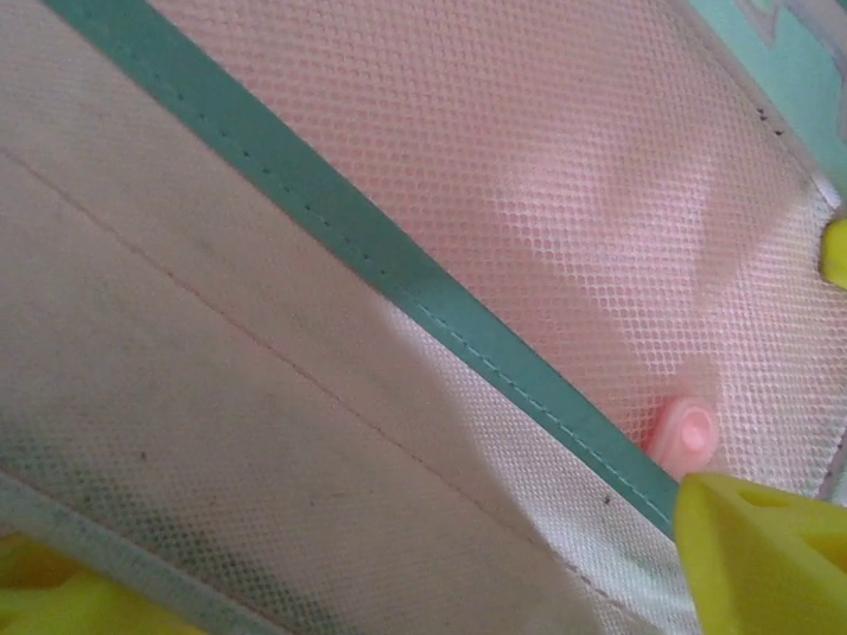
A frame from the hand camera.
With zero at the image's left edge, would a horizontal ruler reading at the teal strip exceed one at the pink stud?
No.
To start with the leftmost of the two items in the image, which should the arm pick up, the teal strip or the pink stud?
The teal strip.
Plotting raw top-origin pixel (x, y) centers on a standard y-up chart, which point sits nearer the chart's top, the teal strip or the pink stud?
The pink stud.
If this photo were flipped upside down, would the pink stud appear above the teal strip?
Yes.
